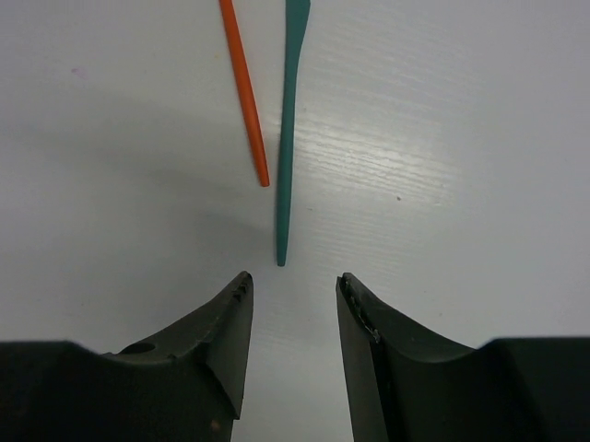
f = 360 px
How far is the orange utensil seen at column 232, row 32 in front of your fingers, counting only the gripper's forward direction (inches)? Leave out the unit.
5.3
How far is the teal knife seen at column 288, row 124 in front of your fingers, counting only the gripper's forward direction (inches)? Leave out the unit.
4.1
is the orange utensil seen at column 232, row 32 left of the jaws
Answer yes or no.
yes
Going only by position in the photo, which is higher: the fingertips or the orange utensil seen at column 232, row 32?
the orange utensil seen at column 232, row 32
